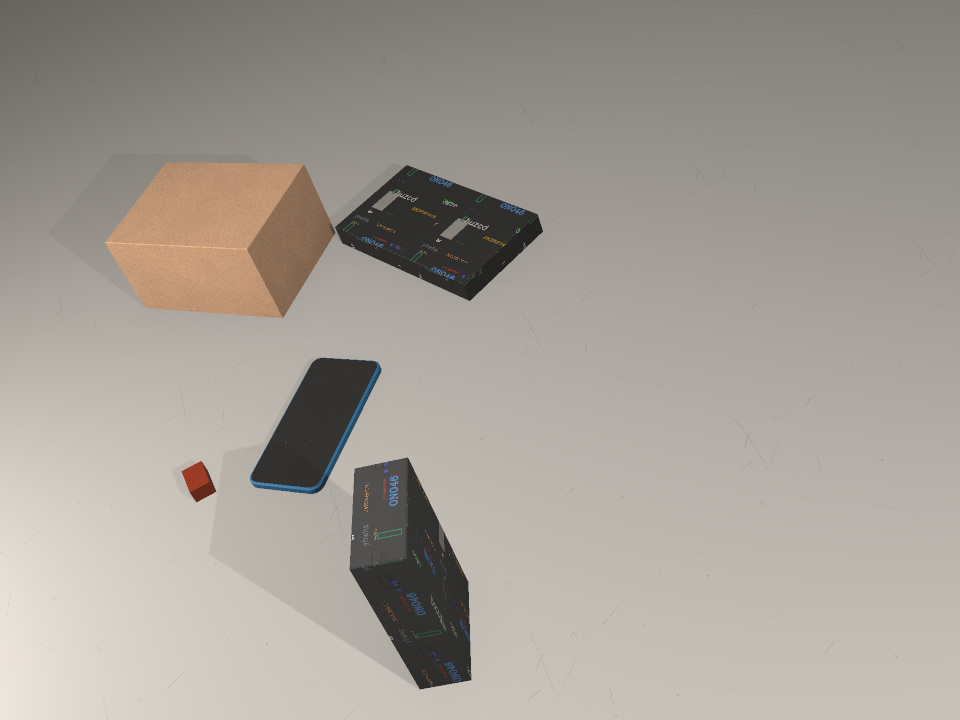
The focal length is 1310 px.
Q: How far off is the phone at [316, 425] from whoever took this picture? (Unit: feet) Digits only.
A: 3.9
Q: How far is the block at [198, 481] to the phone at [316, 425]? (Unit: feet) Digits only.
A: 0.4
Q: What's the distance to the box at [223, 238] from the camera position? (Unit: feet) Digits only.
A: 4.2
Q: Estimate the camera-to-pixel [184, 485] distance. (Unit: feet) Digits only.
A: 3.9
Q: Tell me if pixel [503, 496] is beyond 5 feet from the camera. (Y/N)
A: N.
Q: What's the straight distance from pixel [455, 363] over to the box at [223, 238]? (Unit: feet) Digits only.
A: 0.9
